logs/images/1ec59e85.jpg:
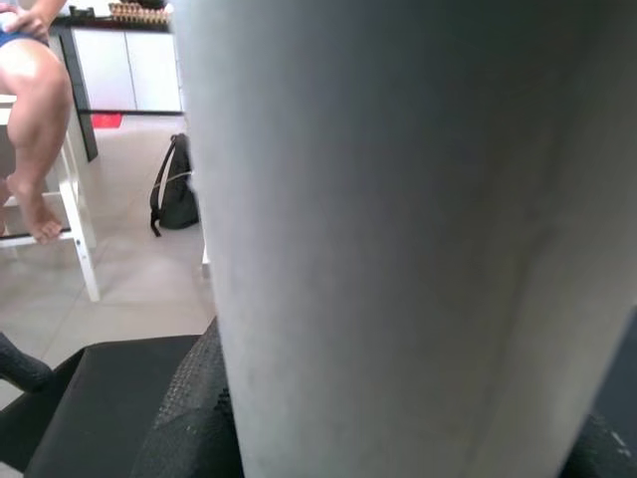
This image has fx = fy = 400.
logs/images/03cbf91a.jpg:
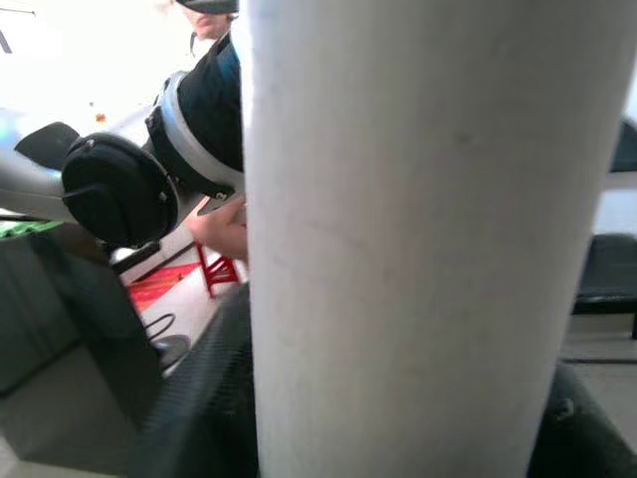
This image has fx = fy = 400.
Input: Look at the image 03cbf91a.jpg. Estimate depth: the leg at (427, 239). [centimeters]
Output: 4.8 cm
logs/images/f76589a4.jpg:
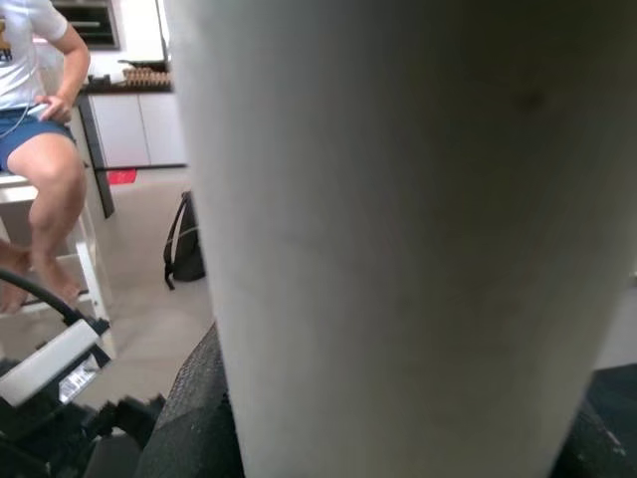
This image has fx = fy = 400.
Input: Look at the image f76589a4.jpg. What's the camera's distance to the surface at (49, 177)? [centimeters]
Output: 102.4 cm
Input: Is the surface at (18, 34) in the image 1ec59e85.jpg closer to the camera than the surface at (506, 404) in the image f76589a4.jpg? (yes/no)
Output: No
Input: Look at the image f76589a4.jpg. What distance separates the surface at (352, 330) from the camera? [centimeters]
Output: 5.1 cm
